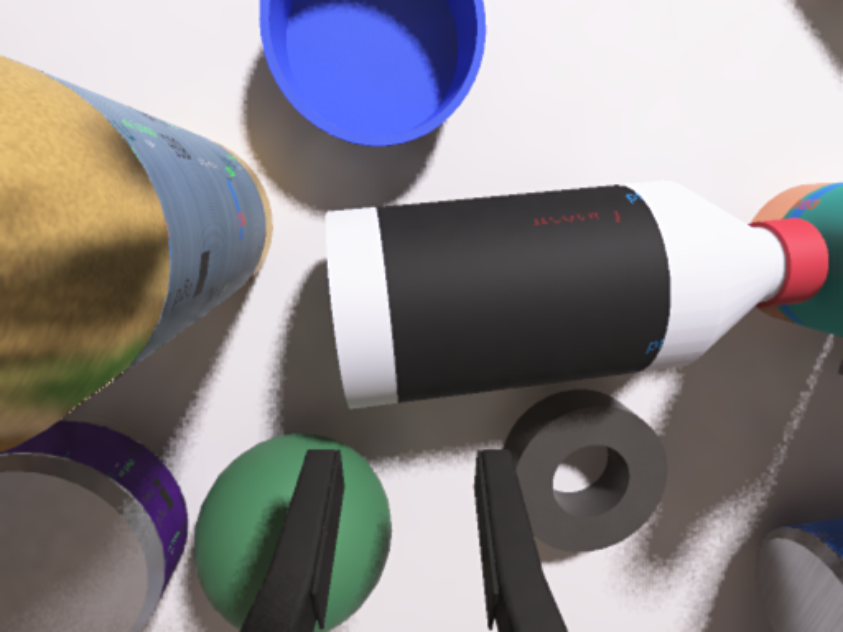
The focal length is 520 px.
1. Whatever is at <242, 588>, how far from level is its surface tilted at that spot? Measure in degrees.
23
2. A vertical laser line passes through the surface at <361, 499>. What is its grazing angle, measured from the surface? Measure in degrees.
25
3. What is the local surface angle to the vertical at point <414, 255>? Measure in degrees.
55
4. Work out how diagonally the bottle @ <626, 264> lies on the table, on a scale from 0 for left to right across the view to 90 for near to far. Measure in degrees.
5
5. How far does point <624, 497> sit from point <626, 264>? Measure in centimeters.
11.4
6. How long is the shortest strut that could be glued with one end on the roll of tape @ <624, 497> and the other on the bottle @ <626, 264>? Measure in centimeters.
2.1
